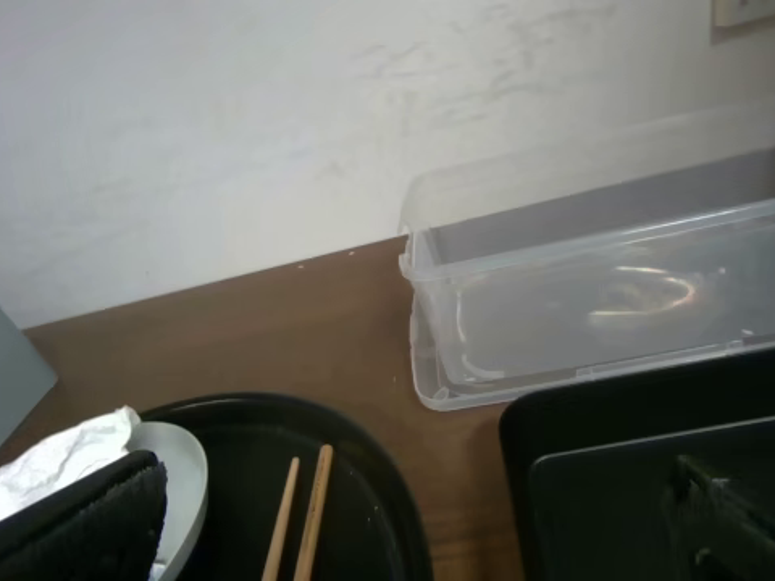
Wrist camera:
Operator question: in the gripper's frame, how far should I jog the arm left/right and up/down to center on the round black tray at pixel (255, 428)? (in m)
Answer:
0.114 m to the left, then 0.179 m down
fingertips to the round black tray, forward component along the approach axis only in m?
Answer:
roughly 0.231 m
